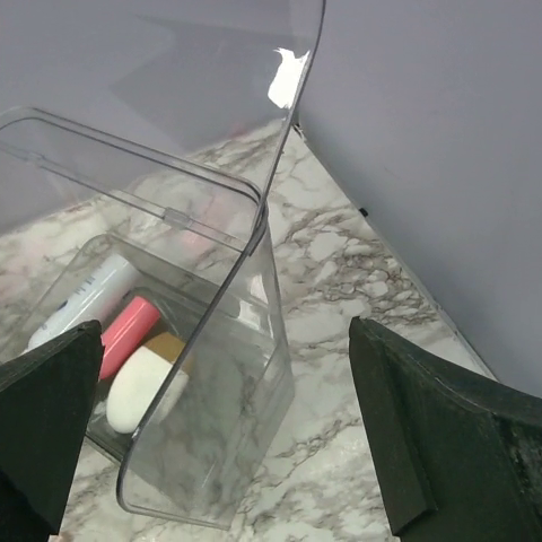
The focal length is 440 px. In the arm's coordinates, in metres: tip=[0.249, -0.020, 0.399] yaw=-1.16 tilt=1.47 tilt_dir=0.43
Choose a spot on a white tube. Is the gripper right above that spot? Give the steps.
White tube: pixel (111, 281)
Going straight down, the gripper lands at: (297, 495)
Gap right in the picture ≈ -0.170 m
Gap up in the picture ≈ 0.184 m
Picture right, in the arm's axes = (cos(yaw), sin(yaw)) = (cos(-1.16), sin(-1.16)) = (0.399, -0.917)
Picture up, in the arm's axes = (-sin(yaw), cos(yaw)) = (0.917, 0.399)
Move = gap right × picture right + gap up × picture up = -0.170 × (0.399, -0.917) + 0.184 × (0.917, 0.399) = (0.101, 0.229) m
Goal = tip + move = (0.249, -0.020) + (0.101, 0.229) = (0.350, 0.209) m
Distance to move = √(0.101² + 0.229²) = 0.250 m
Lined up (within 0.02 m)? 0.250 ≥ 0.02, so no
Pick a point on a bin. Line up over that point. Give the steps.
Bin: pixel (96, 143)
Going straight down, the gripper lands at: (297, 495)
Gap right in the picture ≈ -0.108 m
Gap up in the picture ≈ 0.183 m
Picture right, in the arm's axes = (cos(yaw), sin(yaw)) = (cos(-1.16), sin(-1.16)) = (0.399, -0.917)
Picture up, in the arm's axes = (-sin(yaw), cos(yaw)) = (0.917, 0.399)
Move = gap right × picture right + gap up × picture up = -0.108 × (0.399, -0.917) + 0.183 × (0.917, 0.399) = (0.125, 0.172) m
Goal = tip + move = (0.249, -0.020) + (0.125, 0.172) = (0.374, 0.152) m
Distance to move = √(0.125² + 0.172²) = 0.213 m
Already lined up (within 0.02 m)? 0.213 ≥ 0.02, so no
